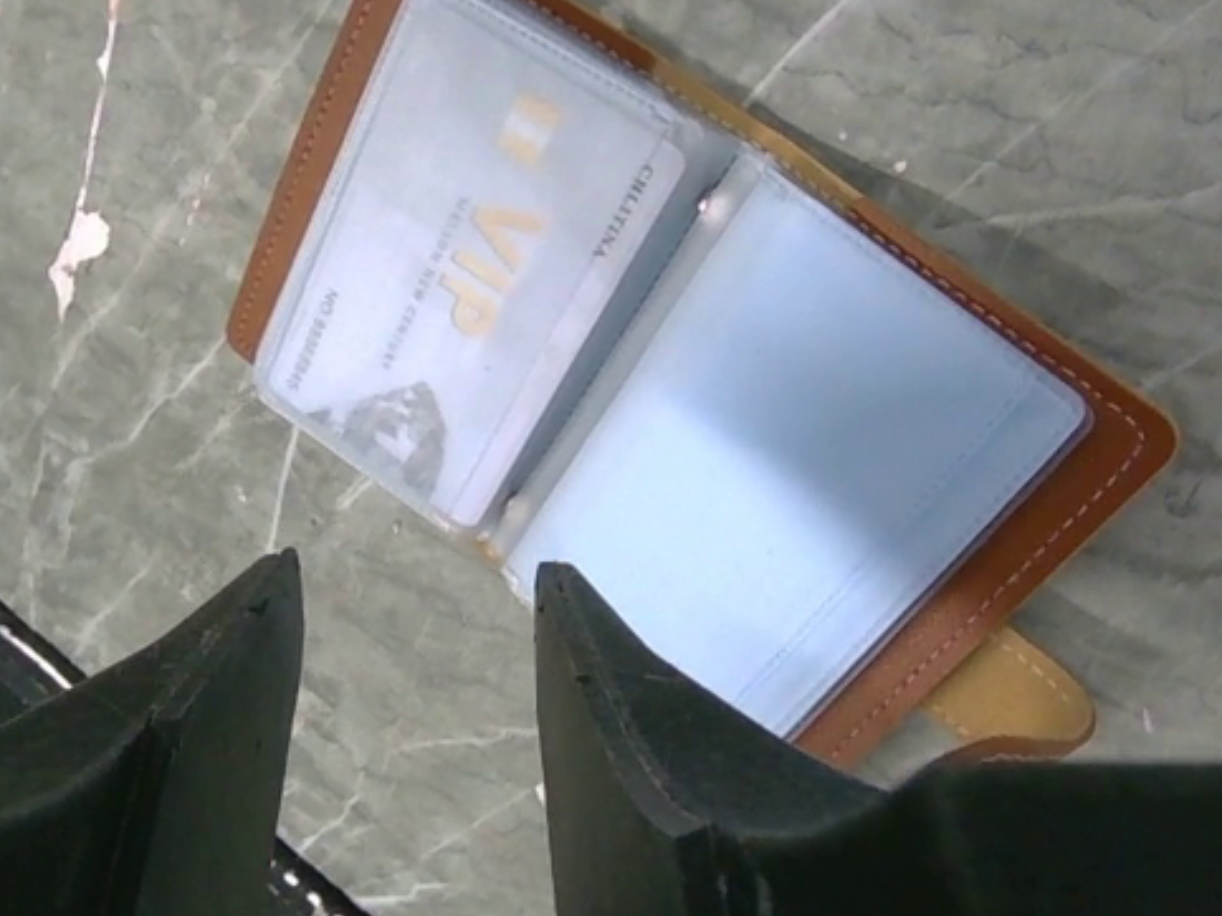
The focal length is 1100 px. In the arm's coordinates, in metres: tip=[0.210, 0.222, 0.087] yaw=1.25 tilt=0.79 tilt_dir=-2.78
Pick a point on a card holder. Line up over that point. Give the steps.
Card holder: at (1134, 436)
Spot straight below the gripper: (610, 463)
Error right in the picture ≈ 0.081 m
Error up in the picture ≈ 0.017 m
Picture right, in the arm's axes = (cos(yaw), sin(yaw)) = (cos(1.25), sin(1.25)) = (0.315, 0.949)
Picture up, in the arm's axes = (-sin(yaw), cos(yaw)) = (-0.949, 0.315)
Move = error right × picture right + error up × picture up = 0.081 × (0.315, 0.949) + 0.017 × (-0.949, 0.315) = (0.009, 0.082) m
Target = tip + move = (0.210, 0.222) + (0.009, 0.082) = (0.219, 0.304) m
Distance to move = √(0.009² + 0.082²) = 0.082 m
Lined up before moving (within 0.02 m)? 0.082 ≥ 0.02, so no
